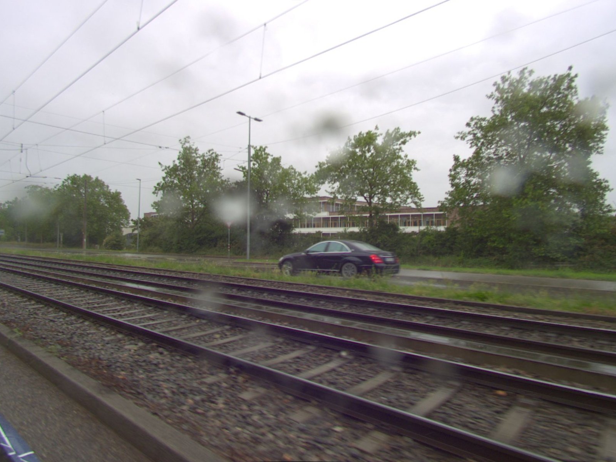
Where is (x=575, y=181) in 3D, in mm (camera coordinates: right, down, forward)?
(17000, -3080, 24853)

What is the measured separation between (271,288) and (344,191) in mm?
20159

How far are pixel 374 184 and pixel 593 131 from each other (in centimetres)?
1447

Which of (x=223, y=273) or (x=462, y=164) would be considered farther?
(x=462, y=164)

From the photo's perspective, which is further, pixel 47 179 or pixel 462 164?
pixel 462 164

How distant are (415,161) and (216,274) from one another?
25097 mm

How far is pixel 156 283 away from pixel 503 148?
28.8 meters

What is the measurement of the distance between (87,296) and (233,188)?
118ft

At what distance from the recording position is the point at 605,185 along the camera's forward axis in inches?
1064

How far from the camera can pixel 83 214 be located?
6967 cm

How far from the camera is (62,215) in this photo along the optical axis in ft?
228

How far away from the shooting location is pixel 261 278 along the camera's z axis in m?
13.2

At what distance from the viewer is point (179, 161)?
44.5 meters

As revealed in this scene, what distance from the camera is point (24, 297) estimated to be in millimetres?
9750

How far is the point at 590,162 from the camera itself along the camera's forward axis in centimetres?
2471

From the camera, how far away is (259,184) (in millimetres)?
40729

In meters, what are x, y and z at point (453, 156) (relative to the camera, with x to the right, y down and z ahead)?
(11.66, -5.80, 31.14)

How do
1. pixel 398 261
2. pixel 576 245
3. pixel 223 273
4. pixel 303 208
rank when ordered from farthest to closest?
1. pixel 303 208
2. pixel 576 245
3. pixel 223 273
4. pixel 398 261

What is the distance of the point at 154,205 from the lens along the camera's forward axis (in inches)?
1721

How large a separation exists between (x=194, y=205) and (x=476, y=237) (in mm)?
28654

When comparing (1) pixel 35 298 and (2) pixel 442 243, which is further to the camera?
(2) pixel 442 243

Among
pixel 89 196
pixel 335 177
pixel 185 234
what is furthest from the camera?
pixel 89 196

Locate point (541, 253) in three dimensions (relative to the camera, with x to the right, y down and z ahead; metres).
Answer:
(15.58, 1.44, 26.03)
